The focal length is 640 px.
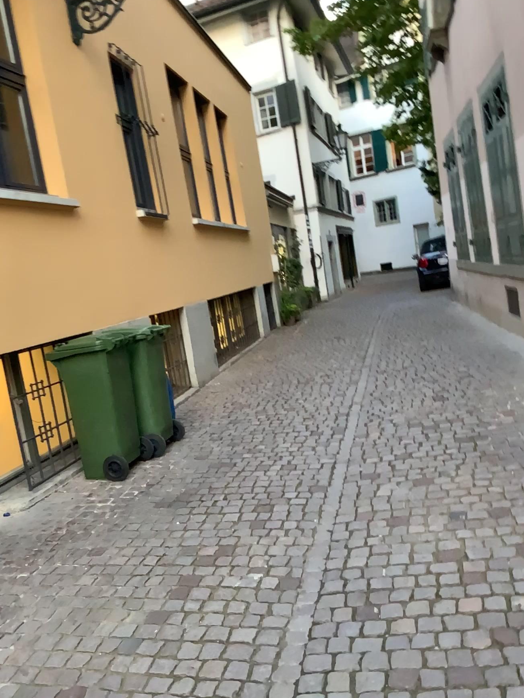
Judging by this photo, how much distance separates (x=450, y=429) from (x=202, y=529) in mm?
2019

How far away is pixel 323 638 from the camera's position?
2.41 metres

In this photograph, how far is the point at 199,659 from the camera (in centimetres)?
239

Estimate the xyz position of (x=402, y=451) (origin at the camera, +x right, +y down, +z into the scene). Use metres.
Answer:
(0.94, 0.69, 4.36)

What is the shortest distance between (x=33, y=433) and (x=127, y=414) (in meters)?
0.66

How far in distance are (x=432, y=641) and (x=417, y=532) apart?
2.85 feet

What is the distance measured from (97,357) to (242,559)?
207cm

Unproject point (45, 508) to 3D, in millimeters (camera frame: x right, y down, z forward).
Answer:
(-1380, 1019, 4102)

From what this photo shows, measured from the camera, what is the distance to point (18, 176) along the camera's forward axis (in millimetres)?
4592

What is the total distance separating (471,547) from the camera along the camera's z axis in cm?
287

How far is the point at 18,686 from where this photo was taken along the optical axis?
7.63 feet

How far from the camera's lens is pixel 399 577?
274cm

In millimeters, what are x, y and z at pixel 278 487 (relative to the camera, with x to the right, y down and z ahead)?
(102, 868, 4054)

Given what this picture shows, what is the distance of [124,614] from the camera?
2743 mm

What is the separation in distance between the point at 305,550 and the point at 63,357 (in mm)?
2369

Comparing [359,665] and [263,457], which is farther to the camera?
[263,457]

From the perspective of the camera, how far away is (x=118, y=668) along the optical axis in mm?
2380

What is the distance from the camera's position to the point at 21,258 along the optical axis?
4444mm

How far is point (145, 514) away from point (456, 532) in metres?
1.79
